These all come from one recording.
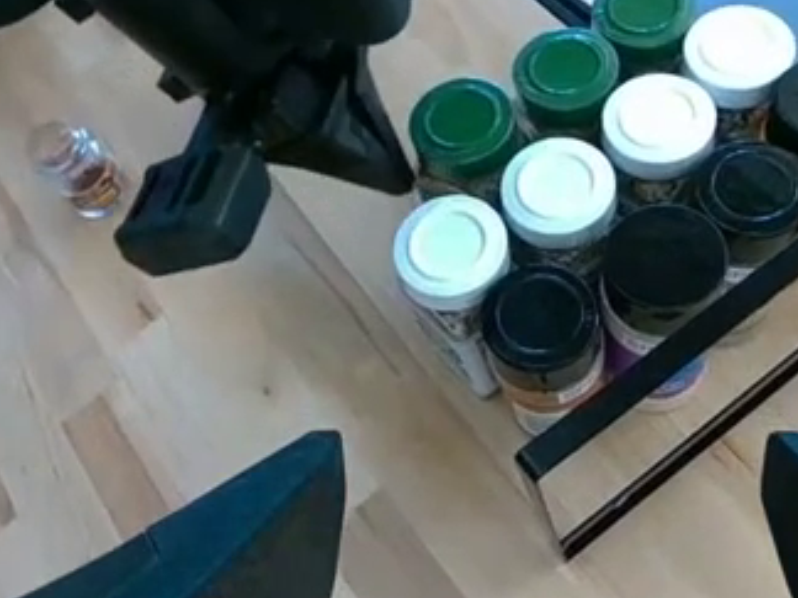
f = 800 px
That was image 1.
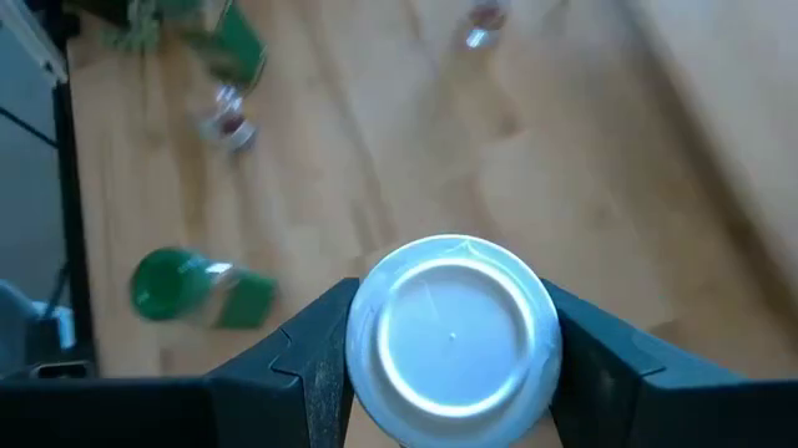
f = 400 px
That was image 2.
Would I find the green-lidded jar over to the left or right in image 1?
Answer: Right
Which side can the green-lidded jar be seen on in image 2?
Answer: Left
